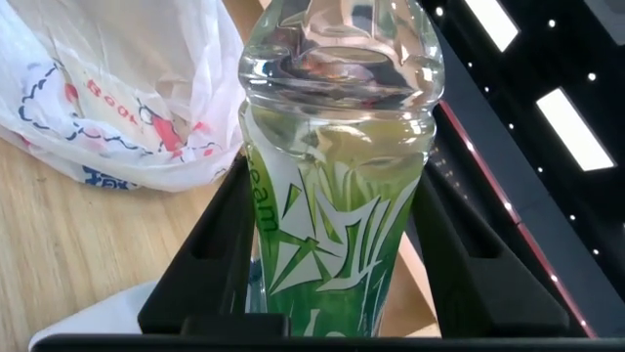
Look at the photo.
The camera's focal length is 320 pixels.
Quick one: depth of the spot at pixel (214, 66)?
39.7 centimeters
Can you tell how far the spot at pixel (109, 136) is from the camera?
20.7 centimeters
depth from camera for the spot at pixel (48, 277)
17.5 centimeters
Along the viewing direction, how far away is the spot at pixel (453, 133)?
208.9 centimeters
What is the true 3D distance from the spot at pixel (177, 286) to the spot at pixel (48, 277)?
16.0 centimeters
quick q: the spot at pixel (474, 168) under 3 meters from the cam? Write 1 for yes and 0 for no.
1
